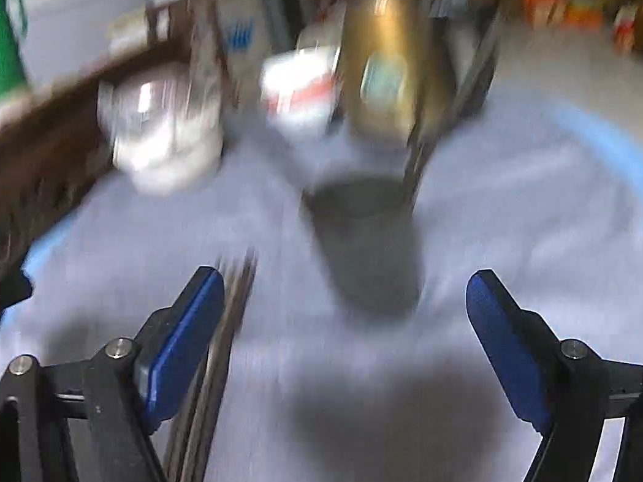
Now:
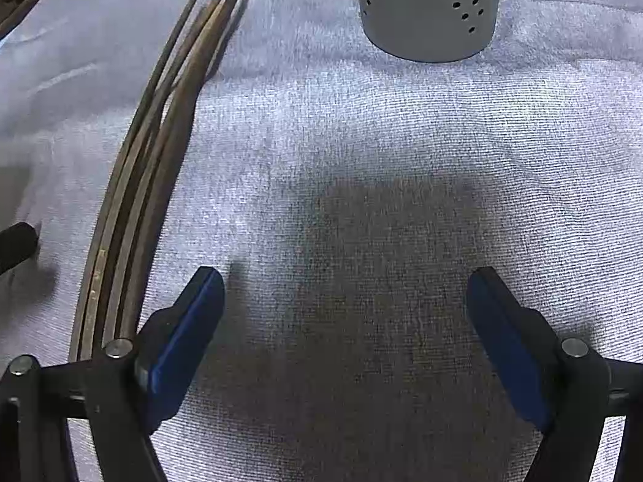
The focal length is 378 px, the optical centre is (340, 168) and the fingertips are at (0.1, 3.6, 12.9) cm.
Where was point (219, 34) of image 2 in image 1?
[239, 302]
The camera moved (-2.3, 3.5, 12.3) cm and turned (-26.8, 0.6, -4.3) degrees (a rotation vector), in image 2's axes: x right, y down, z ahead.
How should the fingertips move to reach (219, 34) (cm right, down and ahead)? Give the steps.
Match in image 1: (239, 302)
Lens distortion: too large to triangulate
Depth by eye ~ 20.4 cm
Right of the camera ~ -7.1 cm
Down from the camera ~ -7.9 cm
Offset = (right, down, depth) - fingertips = (-7.1, -7.9, 20.4) - (0.1, 3.6, 12.9) = (-7.2, -11.5, 7.5) cm
Would closing now pinch that exact spot? no
